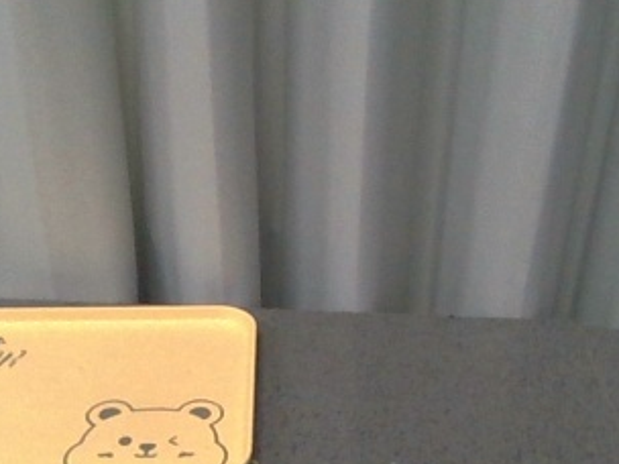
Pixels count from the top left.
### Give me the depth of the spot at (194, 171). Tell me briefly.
Depth: 682 mm.

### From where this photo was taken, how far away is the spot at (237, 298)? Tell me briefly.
726 mm.

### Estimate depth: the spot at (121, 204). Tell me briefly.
Maybe 708 mm.

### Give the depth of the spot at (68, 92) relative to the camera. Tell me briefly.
Around 649 mm.

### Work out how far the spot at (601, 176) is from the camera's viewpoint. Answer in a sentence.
The camera is 708 mm from the spot at (601, 176).

